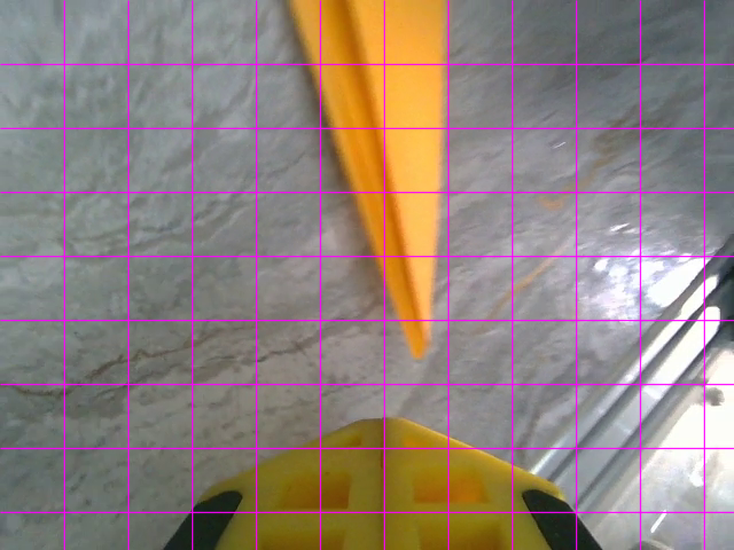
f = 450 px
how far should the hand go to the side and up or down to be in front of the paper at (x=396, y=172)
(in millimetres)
I'd say 3 mm right and 52 mm up.

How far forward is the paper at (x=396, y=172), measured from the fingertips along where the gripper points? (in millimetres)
18 mm ahead.

